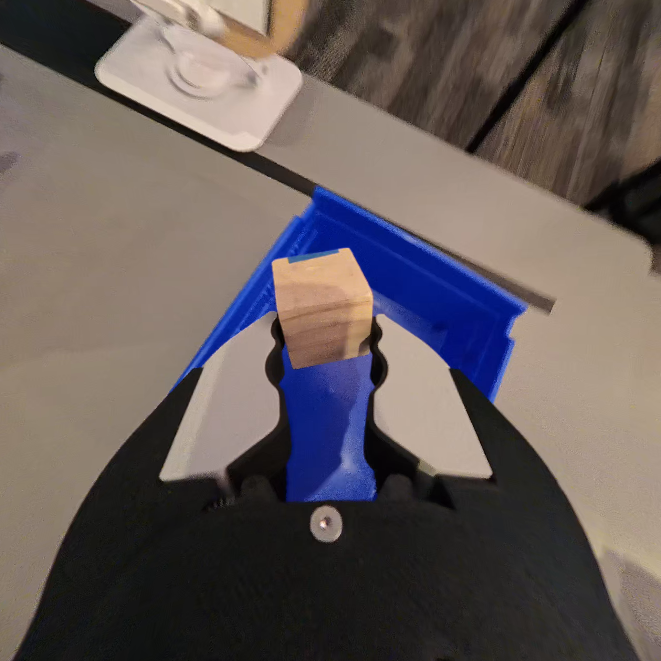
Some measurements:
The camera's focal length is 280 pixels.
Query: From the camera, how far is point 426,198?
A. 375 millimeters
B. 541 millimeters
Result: A
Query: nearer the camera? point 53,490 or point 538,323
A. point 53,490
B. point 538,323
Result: A
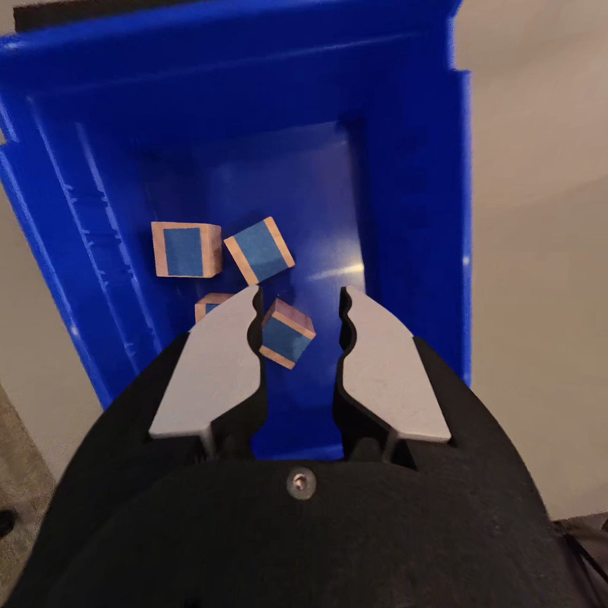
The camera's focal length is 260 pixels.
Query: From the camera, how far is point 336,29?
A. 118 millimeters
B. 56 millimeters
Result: A
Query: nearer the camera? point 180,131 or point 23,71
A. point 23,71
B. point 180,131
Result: A
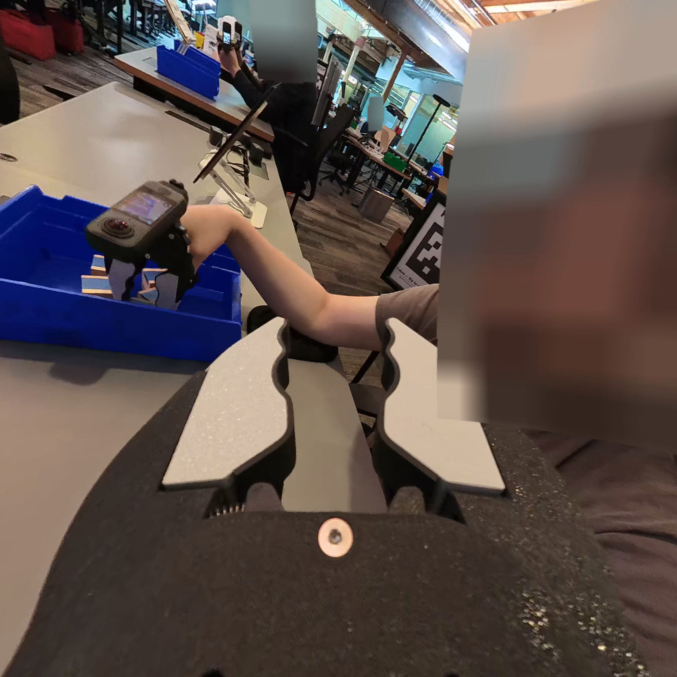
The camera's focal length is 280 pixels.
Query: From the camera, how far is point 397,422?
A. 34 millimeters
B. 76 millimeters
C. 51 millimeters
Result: B
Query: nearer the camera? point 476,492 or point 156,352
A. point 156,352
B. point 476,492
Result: B
